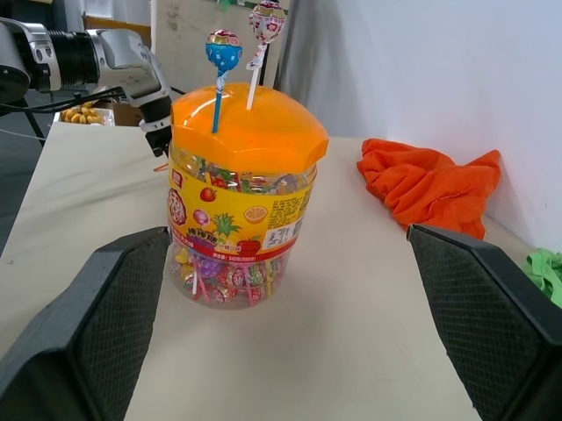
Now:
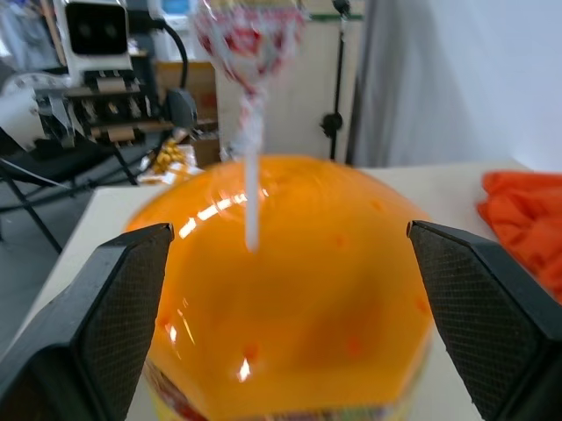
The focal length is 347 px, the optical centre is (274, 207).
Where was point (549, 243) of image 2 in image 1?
[392, 180]
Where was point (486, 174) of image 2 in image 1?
[364, 142]
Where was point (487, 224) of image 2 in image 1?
[361, 174]
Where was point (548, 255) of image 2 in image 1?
[391, 186]
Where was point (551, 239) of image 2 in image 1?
[393, 177]
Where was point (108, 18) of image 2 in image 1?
out of view
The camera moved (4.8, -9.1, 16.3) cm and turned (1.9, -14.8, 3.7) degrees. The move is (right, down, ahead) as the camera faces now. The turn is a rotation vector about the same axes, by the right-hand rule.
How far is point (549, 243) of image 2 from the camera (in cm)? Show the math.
Same point in image 1: (392, 180)
Lens distortion: too large to triangulate
Depth by eye ≈ 39.0 cm
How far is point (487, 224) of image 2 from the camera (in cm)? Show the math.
Same point in image 1: (361, 174)
Lens distortion: small
With the camera's turn undone = (361, 174) rotated by (-1.9, 14.8, -3.7) degrees = (463, 174)
Shift in y = 174 - 224 = -50 px
Pixels from centre = 174 - 207 = -33 px
Depth = (focal length · move down - pixels from centre · move ahead) / shift = (347 · (-9.1) - (-33) · 16.3) / (-50) = (-3157.7 - (-537.9)) / (-50) = -2619.8 / (-50) = 52.4 cm
